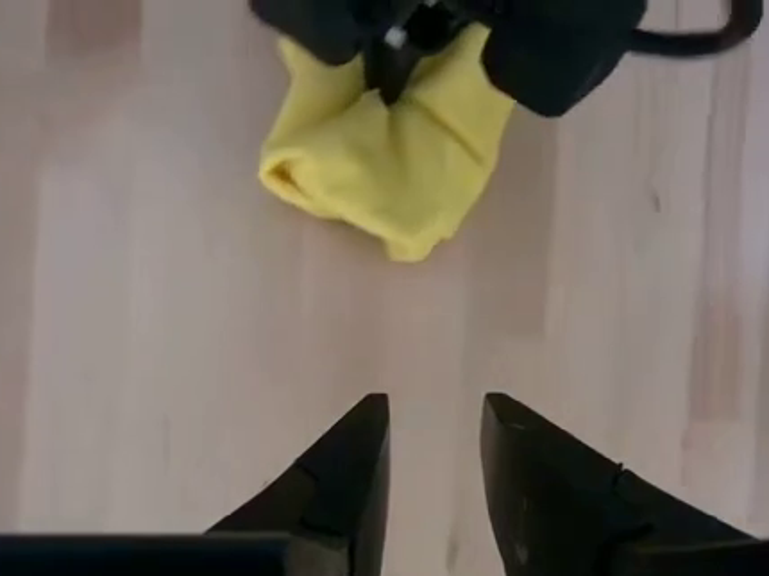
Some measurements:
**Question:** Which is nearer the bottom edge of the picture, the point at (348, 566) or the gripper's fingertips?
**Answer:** The point at (348, 566).

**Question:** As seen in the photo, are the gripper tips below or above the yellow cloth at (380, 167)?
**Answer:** Below.

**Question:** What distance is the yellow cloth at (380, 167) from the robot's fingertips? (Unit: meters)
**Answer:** 0.210 m.

